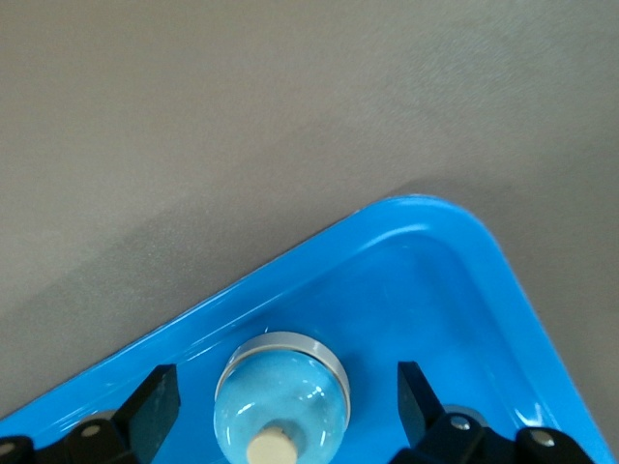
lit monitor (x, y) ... not in this picture
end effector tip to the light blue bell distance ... 0.016 meters
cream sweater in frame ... no
